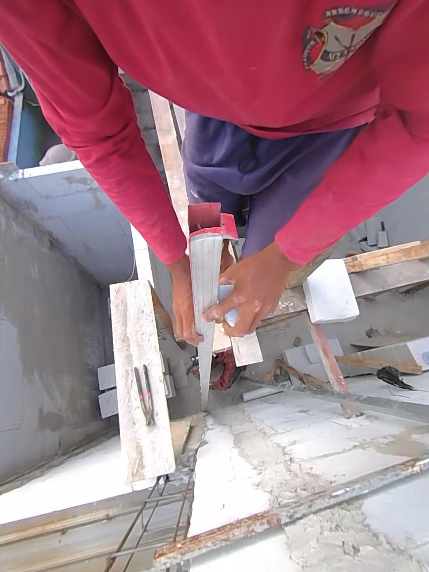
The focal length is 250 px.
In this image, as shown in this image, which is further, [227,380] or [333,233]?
[227,380]

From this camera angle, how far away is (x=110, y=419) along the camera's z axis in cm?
228.1

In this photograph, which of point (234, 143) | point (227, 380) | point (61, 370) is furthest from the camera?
point (227, 380)

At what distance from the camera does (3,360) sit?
1.376 metres

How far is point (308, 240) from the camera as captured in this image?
1.152 ft

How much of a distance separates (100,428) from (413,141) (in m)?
2.637

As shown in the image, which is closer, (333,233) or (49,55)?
(49,55)

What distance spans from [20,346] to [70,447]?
837mm

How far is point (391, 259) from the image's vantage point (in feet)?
3.341

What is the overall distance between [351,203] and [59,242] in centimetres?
235.9

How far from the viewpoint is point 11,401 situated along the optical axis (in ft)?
4.600

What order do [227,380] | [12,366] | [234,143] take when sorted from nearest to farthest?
[234,143], [12,366], [227,380]

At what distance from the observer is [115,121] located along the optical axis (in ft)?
1.038

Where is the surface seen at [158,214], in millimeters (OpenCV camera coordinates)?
(-93, -119, 419)

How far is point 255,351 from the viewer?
1.079m

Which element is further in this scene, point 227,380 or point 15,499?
point 227,380

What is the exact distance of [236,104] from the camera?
0.842ft

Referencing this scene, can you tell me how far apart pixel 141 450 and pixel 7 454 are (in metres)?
0.953

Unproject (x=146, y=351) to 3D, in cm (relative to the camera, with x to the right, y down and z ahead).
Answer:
(-28.0, 27.2, 104.6)

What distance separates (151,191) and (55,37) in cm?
20.6

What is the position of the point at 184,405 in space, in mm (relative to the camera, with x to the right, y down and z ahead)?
(-302, 1218, 2588)

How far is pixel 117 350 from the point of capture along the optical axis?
1042mm

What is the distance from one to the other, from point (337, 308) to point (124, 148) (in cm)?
107.0
